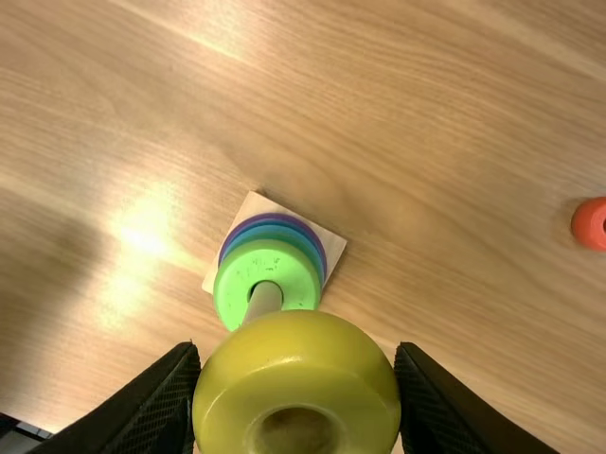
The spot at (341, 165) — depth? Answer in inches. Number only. 11.6
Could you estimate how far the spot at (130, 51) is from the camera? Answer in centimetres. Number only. 28.3
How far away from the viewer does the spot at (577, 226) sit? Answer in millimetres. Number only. 293
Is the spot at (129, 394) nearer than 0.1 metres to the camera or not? yep
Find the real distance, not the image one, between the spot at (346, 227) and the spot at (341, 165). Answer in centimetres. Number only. 5.0
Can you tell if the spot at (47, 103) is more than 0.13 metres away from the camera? yep
